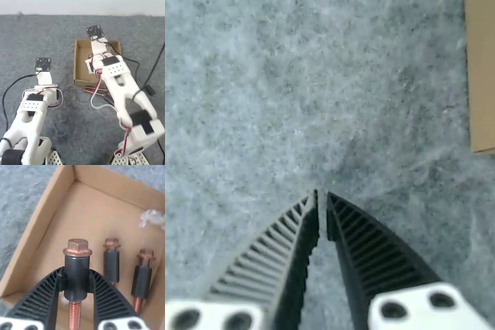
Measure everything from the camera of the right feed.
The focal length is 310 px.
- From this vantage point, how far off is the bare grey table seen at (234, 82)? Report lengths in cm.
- 15.1 cm
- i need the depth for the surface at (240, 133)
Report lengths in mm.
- 150 mm
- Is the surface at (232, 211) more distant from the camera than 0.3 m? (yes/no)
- no
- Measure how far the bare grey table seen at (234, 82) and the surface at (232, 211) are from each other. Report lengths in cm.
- 6.1 cm
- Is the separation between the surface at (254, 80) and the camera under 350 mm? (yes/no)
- yes
